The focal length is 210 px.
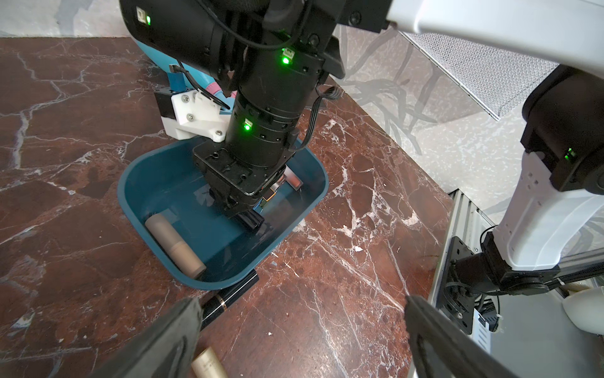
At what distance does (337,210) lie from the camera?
403 mm

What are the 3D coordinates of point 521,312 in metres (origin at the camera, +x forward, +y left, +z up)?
(0.473, -0.495, -0.262)

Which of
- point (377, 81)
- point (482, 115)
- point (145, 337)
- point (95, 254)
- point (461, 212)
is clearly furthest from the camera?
point (377, 81)

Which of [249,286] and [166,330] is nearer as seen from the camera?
[166,330]

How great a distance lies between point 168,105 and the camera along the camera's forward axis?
0.715ft

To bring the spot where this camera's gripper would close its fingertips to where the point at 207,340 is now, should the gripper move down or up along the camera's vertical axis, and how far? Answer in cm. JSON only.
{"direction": "down", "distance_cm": 10.1}

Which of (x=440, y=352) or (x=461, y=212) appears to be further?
(x=461, y=212)

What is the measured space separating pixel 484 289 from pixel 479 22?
1.485 ft

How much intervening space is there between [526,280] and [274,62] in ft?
1.574

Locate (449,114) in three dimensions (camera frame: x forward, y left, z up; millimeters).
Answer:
(599, -421, 195)

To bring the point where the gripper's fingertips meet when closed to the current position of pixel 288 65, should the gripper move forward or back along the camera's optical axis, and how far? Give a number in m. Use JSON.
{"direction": "forward", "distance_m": 0.045}

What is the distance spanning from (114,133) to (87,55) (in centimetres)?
16.0

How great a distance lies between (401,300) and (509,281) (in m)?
0.184

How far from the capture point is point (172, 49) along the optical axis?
0.135 meters

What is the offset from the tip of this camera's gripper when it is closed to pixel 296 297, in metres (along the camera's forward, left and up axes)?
(0.191, 0.006, -0.089)

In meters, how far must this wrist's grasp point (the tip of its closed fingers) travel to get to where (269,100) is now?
0.129

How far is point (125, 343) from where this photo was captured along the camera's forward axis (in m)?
0.199

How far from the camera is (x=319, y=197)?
0.307 m

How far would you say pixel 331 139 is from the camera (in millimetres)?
515

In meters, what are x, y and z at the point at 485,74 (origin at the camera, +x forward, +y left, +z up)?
(0.481, -0.422, 0.241)

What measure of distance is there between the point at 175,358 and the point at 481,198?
2.678 ft

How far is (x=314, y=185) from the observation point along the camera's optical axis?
1.171 ft

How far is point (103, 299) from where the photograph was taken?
208mm

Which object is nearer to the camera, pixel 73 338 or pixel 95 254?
pixel 73 338

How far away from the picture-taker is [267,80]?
149 mm

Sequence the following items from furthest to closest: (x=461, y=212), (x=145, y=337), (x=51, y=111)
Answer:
(x=461, y=212) > (x=51, y=111) > (x=145, y=337)

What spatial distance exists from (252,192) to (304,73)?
0.322ft
